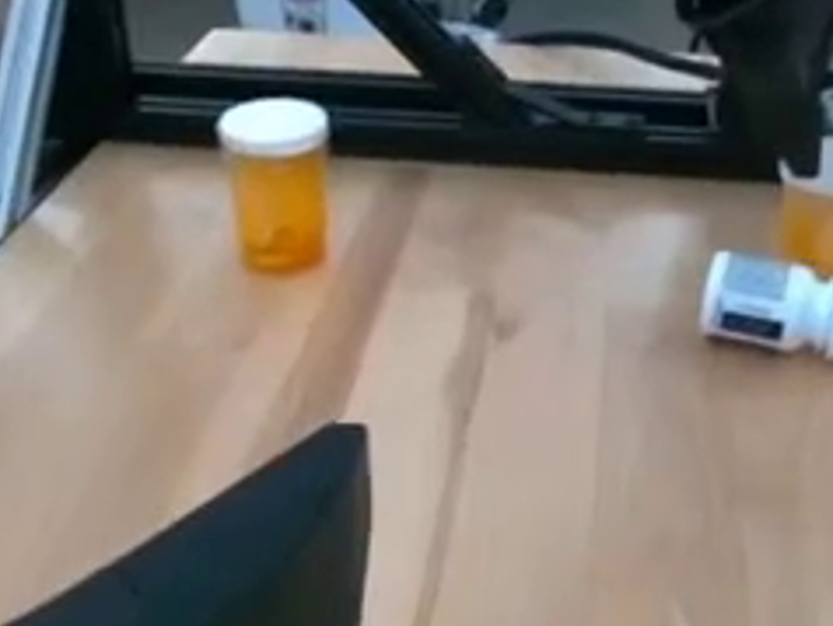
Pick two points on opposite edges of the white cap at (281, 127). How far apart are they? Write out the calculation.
True span ≈ 4.5 cm
Endpoints: (218, 127), (327, 127)
Span in the image = 327 - 218 = 109 px
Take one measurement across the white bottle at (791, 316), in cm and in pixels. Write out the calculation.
True span ≈ 3.4 cm
Endpoints: (784, 351), (802, 266)
Span in the image = √((802 - 784)² + (351 - 266)²) = 87 px
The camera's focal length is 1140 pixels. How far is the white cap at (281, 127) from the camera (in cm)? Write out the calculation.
Distance from the camera = focal length × true span / span in the image = 1140 × 4.5 / 109 = 47.1 cm
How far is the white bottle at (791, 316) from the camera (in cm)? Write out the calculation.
Distance from the camera = focal length × true span / span in the image = 1140 × 3.4 / 87 = 44.6 cm
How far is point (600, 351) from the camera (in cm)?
45.5
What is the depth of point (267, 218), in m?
0.490
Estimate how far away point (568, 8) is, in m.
3.212
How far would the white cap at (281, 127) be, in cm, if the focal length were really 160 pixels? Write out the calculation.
Distance from the camera = focal length × true span / span in the image = 160 × 4.5 / 109 = 6.6 cm
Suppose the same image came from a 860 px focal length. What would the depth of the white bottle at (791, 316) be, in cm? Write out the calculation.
Distance from the camera = focal length × true span / span in the image = 860 × 3.4 / 87 = 33.6 cm
